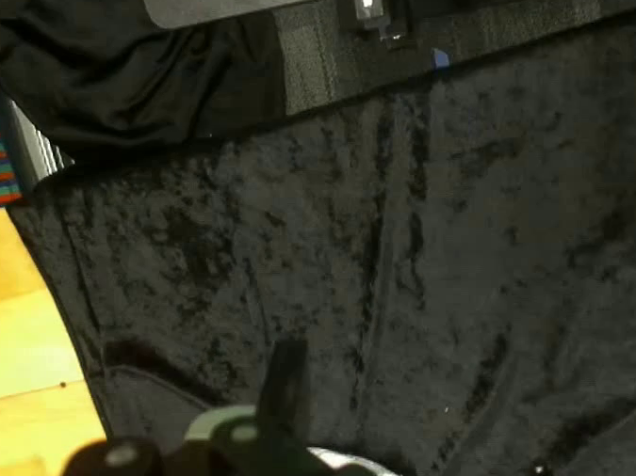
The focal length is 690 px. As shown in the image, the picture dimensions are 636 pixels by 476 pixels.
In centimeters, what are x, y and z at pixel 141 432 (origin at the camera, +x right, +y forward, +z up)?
(-13.6, 54.0, -15.1)

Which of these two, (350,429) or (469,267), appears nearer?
(469,267)

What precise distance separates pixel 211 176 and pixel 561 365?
26.7cm

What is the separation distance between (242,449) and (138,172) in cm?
41.6

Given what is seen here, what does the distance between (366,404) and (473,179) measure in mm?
176

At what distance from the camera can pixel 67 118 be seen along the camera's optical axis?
1.50 metres

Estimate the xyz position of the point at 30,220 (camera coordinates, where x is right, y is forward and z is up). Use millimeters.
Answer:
(-212, 529, 12)

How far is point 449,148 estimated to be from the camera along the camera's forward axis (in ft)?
1.42

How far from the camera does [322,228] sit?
468 millimetres

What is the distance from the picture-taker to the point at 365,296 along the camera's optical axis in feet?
1.54

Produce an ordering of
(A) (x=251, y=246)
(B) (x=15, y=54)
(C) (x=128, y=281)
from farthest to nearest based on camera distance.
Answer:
1. (B) (x=15, y=54)
2. (C) (x=128, y=281)
3. (A) (x=251, y=246)

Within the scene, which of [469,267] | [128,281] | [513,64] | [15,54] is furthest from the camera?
[15,54]

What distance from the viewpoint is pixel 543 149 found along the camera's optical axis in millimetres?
416

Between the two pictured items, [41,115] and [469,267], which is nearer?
[469,267]

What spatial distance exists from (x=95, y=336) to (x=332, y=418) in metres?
0.19

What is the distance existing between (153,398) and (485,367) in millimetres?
252

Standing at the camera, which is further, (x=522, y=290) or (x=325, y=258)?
(x=325, y=258)

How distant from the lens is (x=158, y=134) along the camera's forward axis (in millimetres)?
1508

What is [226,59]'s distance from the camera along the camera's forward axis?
142.1 centimetres

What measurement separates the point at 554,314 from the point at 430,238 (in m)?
0.09

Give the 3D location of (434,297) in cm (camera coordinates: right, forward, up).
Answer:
(7.8, 45.6, -4.0)

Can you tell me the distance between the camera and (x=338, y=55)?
4.523 ft

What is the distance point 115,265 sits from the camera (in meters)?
0.52
